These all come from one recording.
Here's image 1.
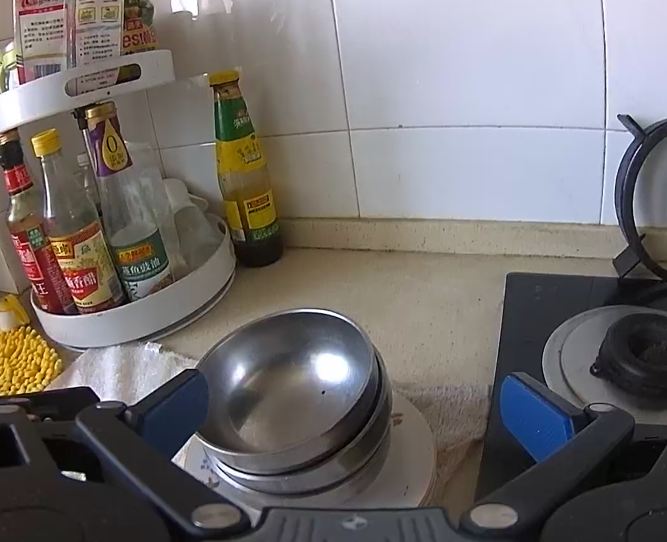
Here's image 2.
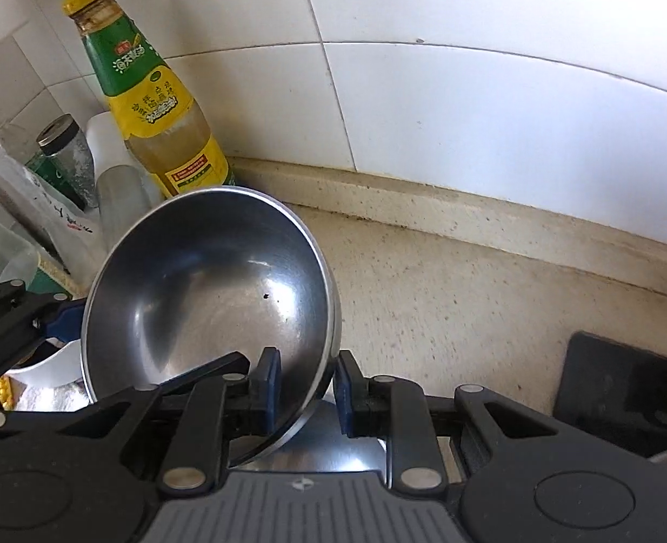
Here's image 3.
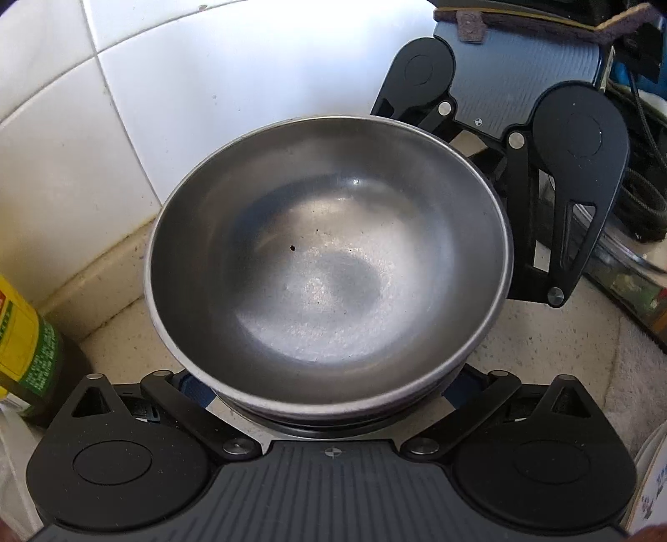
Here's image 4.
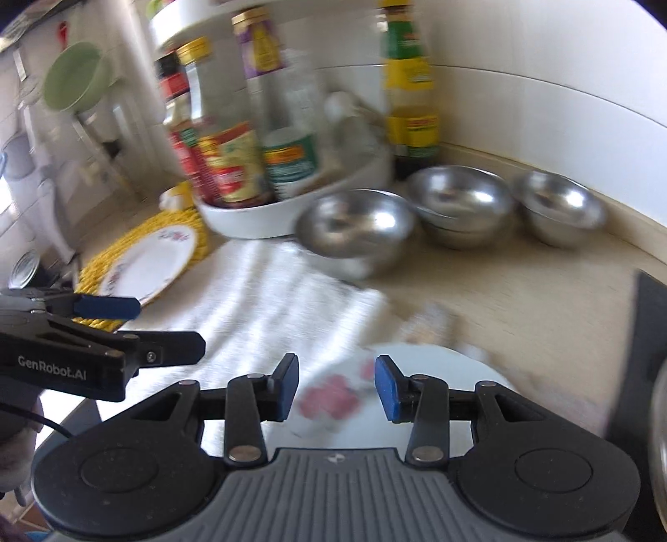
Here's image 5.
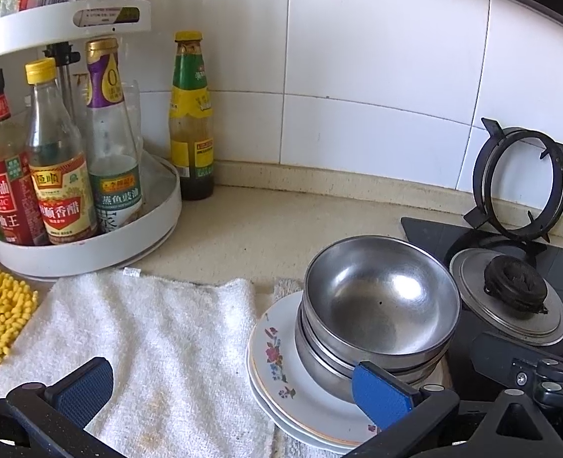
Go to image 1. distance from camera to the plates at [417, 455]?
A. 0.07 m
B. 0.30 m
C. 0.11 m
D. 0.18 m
B.

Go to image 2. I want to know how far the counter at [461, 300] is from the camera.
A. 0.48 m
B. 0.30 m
B.

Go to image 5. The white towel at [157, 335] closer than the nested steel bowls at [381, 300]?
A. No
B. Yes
A.

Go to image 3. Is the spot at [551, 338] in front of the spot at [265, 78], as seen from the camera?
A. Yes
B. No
A.

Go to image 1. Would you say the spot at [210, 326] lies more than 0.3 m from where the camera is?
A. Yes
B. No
A.

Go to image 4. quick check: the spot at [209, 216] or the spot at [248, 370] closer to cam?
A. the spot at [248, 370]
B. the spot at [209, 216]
A.

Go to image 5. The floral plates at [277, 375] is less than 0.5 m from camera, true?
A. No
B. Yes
B.

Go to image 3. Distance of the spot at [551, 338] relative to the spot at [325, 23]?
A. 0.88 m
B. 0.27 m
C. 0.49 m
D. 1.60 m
B.

